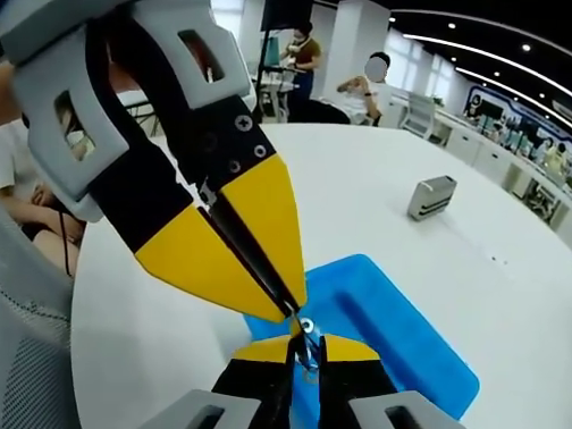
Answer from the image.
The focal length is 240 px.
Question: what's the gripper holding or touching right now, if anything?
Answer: a small shiny metallic item

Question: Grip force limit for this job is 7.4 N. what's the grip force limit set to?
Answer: 7.4 N

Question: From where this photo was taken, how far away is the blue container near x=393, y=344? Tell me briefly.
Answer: 17.7 cm or so.

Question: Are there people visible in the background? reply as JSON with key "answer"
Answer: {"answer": "yes"}

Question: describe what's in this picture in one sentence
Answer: Two grippers with yellow-and-black fingers meet over a blue tray on a white table, with a grey metal block nearby and people in an office behind.

